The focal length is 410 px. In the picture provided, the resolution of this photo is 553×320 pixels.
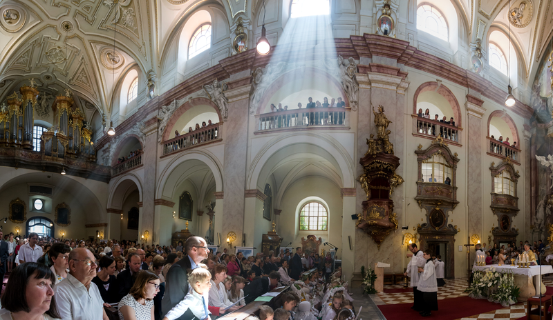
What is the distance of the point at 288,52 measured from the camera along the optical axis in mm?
15453

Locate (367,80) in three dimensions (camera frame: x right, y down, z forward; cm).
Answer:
(321, -282, 1434)

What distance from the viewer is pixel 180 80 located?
1928 cm

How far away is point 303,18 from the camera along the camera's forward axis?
52.4ft

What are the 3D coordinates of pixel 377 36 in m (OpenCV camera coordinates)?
(3.53, -4.34, 14.30)

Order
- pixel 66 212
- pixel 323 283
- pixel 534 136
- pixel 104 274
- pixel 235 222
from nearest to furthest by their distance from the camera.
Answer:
pixel 104 274 → pixel 323 283 → pixel 235 222 → pixel 534 136 → pixel 66 212

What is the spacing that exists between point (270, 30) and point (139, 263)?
12.6 meters

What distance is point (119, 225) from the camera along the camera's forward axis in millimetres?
24531

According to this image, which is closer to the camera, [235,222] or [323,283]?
[323,283]

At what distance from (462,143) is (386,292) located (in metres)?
7.32

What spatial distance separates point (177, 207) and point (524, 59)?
18440mm

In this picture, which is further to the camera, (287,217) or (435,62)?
(287,217)

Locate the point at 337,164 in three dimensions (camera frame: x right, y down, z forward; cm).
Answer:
(219, 16, 1459)

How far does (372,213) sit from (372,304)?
351 cm

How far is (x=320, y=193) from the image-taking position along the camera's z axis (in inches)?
845

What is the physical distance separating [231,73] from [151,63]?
6.29 metres

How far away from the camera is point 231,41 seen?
16.6m

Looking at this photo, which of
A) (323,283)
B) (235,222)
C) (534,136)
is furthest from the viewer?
(534,136)

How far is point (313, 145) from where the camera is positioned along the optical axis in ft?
49.0

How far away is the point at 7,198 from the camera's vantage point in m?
24.0

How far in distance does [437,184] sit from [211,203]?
12.4 meters

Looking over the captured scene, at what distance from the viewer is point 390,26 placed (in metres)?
14.8
